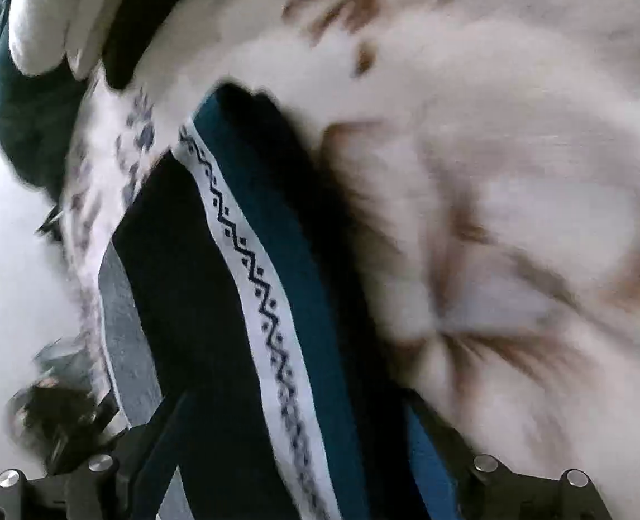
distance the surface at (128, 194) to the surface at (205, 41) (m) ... 0.204
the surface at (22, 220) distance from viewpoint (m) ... 1.405
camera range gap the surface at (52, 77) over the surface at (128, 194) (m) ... 0.102
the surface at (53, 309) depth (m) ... 1.505
